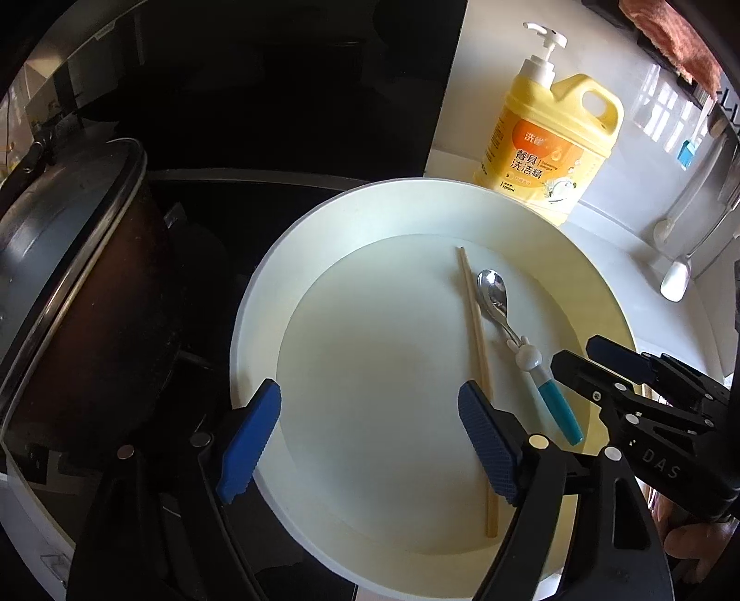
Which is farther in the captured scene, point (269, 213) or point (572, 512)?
point (269, 213)

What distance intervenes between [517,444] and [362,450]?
0.110 meters

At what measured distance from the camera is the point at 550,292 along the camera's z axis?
23.8cm

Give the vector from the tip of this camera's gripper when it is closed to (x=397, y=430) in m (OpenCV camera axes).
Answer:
(0.018, 0.041, 0.036)

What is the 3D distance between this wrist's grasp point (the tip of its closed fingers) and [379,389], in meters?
0.051

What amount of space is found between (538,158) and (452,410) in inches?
10.25

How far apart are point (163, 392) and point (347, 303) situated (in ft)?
0.462

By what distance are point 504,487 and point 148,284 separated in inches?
6.30

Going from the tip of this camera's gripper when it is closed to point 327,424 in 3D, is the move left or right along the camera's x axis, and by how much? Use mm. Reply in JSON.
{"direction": "left", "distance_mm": 26}

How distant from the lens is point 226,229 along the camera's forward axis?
271mm

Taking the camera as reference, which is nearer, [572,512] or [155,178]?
[572,512]

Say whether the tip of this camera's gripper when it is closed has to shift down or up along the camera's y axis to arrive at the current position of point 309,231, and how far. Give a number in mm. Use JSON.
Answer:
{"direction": "up", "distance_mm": 86}

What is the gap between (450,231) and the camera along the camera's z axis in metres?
0.249

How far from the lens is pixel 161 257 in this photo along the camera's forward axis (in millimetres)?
116

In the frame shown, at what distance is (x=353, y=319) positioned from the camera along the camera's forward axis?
20.2 cm

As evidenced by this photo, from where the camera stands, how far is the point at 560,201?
0.876 ft

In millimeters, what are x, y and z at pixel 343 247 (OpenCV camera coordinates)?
(-21, -49, 221)

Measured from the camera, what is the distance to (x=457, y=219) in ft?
0.781

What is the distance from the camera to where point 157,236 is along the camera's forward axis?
11.1 cm

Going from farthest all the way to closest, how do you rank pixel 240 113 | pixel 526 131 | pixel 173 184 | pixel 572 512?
pixel 173 184 → pixel 240 113 → pixel 526 131 → pixel 572 512

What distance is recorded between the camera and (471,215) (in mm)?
233

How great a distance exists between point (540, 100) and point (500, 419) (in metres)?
0.274

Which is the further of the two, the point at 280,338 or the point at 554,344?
the point at 554,344

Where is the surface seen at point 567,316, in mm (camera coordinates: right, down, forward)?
(191, 7, 227)

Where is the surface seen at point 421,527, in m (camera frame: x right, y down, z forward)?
(0.032, 0.134, 0.135)

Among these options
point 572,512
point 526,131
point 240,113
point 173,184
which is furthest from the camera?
point 173,184

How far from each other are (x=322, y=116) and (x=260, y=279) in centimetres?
21.1
